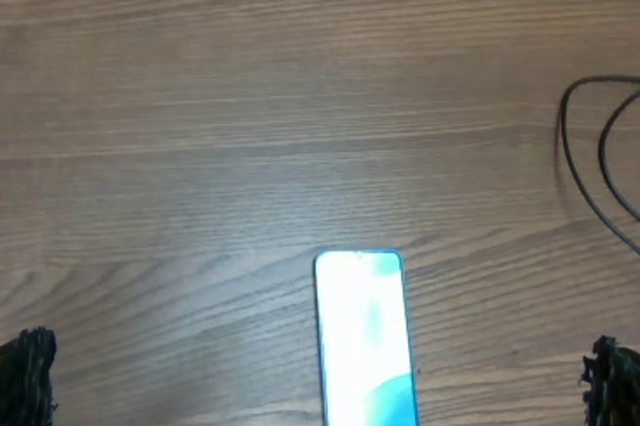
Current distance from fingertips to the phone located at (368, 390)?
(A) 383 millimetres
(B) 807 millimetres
A
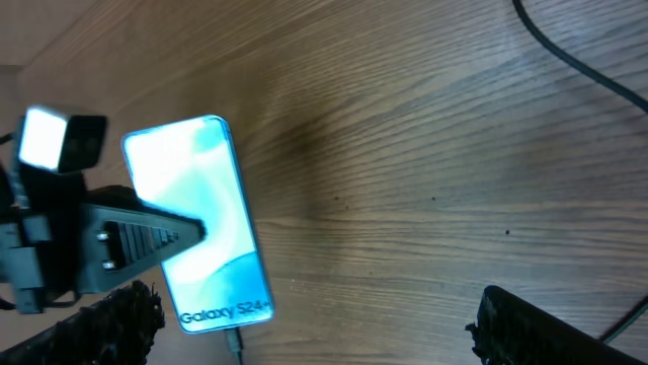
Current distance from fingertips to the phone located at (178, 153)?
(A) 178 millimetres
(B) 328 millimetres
A
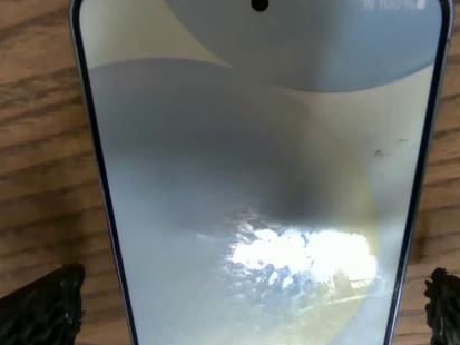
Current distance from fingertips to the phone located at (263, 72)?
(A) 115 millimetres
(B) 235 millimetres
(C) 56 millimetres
C
